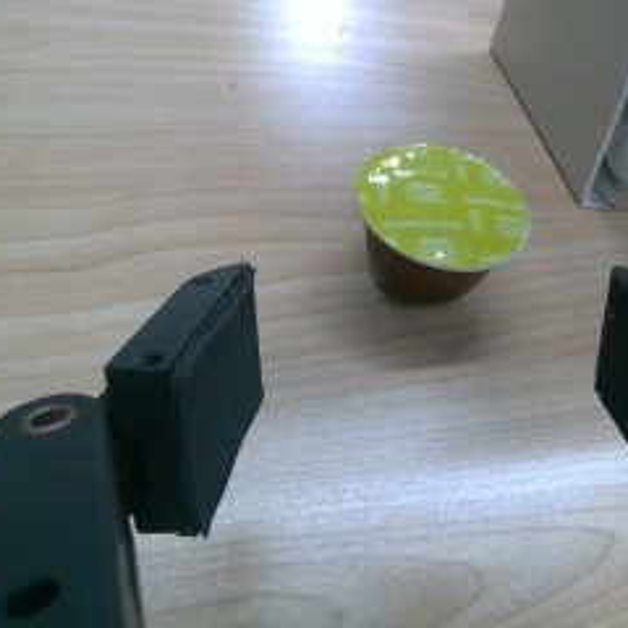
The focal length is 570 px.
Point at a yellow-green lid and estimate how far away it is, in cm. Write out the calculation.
Location: (443, 205)
Endpoints: (362, 167), (522, 247)
Size in the image = √((522 - 362)² + (247 - 167)²) = 179 px
Real size ≈ 5.3 cm
Distance from the camera = focal length × real size / size in the image = 570 × 5.3 / 179 = 16.9 cm
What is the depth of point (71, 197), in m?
0.19
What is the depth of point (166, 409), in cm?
7.1
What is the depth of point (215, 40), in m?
0.26
